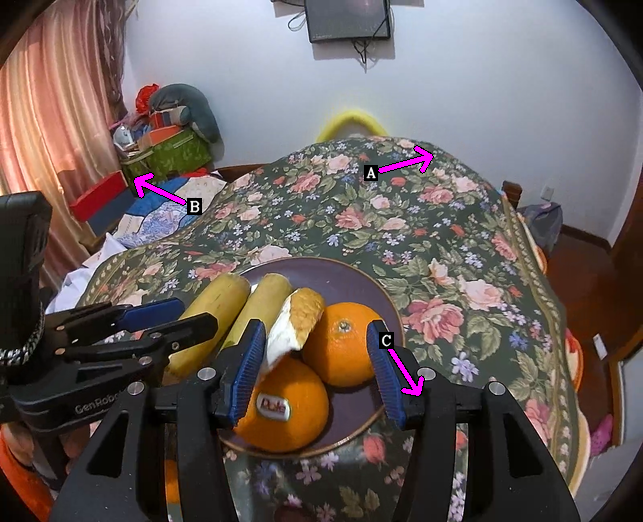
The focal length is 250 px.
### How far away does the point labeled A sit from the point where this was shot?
Maybe 45.7 cm.

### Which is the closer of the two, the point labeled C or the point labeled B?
I'd say the point labeled C.

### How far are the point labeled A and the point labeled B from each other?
They're about 168.2 cm apart.

